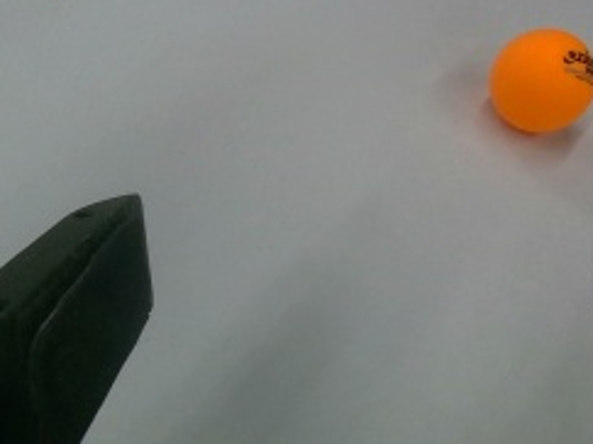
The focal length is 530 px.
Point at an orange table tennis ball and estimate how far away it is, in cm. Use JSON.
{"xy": [542, 69], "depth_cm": 19.2}
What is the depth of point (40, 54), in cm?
21.5
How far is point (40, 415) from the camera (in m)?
0.064
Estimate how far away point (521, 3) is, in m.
0.276
